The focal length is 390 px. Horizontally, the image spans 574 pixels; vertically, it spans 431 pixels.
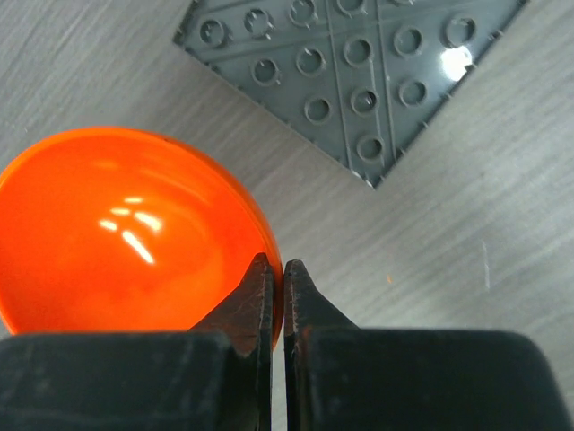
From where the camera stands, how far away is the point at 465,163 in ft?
0.676

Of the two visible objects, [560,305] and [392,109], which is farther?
[560,305]

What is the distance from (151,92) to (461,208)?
0.189 metres

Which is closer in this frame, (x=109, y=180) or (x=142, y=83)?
(x=109, y=180)

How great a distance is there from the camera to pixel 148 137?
0.121 m

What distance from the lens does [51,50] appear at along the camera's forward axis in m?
0.235

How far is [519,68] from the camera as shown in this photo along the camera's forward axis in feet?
0.625

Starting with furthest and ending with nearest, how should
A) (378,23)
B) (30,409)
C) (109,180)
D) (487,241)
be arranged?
(487,241) → (378,23) → (109,180) → (30,409)

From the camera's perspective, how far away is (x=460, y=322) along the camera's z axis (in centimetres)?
22.7

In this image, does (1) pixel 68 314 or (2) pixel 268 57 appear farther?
(2) pixel 268 57

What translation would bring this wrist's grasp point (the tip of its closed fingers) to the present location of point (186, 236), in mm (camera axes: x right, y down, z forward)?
(-39, -11, 9)

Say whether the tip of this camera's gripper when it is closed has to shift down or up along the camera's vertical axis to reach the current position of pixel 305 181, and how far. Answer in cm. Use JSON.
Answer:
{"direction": "up", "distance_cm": 3.9}

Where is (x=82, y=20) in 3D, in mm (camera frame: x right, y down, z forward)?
(-120, -114, 226)

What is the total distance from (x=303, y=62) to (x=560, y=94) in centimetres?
12.8

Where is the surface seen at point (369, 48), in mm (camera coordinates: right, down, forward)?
(39, -78, 183)

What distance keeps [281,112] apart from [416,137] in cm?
6.8

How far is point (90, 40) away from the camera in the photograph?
229 mm

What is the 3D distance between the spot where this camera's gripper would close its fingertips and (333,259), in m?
0.089

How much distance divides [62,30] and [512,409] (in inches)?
11.04

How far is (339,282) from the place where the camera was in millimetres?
235

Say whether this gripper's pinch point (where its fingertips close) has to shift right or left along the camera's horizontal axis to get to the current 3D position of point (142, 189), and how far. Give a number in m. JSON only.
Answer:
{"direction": "left", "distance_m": 0.054}

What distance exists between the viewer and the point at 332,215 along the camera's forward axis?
0.226 metres

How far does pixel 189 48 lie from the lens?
194 millimetres

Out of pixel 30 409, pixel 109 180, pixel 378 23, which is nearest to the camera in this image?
pixel 30 409

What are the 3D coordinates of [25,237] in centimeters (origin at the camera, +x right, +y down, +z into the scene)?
(-9.9, 0.8, 14.7)

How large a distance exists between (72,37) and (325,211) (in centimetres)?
18.2

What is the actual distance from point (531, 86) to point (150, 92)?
20.6 centimetres
